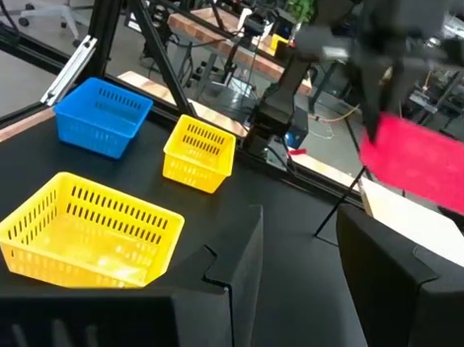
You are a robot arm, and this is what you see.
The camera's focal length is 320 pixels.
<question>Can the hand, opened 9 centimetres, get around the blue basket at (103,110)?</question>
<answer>no</answer>
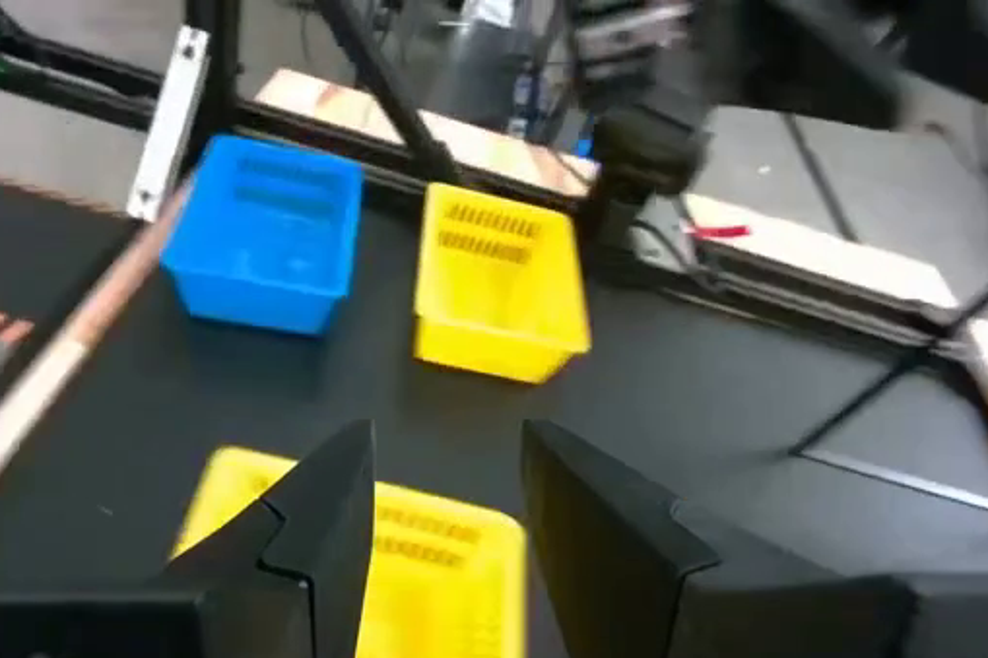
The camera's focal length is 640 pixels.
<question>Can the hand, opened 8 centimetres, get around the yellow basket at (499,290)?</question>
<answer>no</answer>
